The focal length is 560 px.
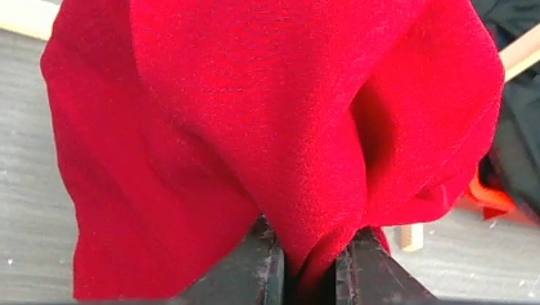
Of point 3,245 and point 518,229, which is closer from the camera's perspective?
point 3,245

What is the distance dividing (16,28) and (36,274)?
217 mm

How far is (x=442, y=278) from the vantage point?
571mm

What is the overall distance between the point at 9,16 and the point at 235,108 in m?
0.46

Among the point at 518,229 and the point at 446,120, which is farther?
the point at 518,229

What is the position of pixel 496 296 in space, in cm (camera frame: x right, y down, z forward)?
(25.0, 15.8, 58.7)

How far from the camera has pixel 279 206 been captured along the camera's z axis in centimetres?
10.7

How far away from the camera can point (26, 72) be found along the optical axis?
0.50 m

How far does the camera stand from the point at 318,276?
0.10 meters

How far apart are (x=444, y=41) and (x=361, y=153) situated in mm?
30

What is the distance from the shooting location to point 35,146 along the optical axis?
48.4cm

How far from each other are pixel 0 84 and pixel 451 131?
462mm

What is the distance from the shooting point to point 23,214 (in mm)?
462

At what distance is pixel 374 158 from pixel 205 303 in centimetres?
5.6

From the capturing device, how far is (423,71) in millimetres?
117

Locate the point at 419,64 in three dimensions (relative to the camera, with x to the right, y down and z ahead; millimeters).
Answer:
(32, -19, 117)

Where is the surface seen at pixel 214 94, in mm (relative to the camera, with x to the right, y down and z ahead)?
(-11, -12, 114)

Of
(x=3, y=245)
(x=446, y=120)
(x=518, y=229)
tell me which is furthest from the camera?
(x=518, y=229)

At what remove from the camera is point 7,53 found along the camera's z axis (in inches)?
19.85

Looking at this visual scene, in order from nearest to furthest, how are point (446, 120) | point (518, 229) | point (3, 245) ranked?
point (446, 120) → point (3, 245) → point (518, 229)

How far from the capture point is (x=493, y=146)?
1.735ft

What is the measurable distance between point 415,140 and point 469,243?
52.6cm
